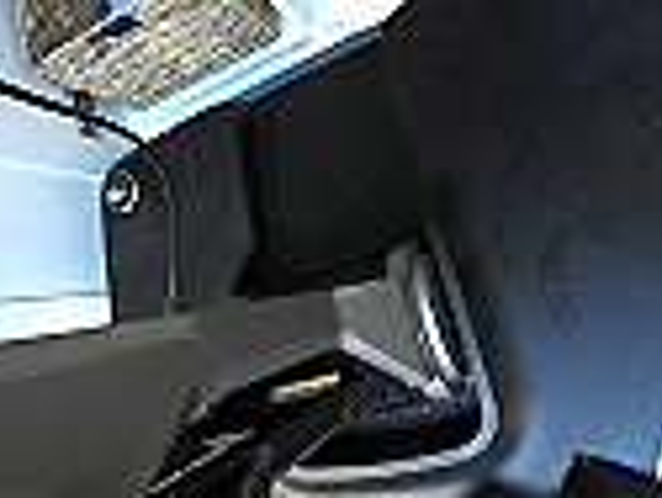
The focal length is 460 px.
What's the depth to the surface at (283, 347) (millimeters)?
I'd estimate 199 millimeters.
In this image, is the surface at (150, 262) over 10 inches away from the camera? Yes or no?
yes
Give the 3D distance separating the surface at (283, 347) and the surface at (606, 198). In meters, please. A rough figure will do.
~0.29 meters
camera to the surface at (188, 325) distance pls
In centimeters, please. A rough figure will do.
The depth is 15 centimeters.
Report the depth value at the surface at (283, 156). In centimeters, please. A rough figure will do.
Close to 54 centimeters.
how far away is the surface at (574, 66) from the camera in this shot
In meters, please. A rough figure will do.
Approximately 0.37 meters.
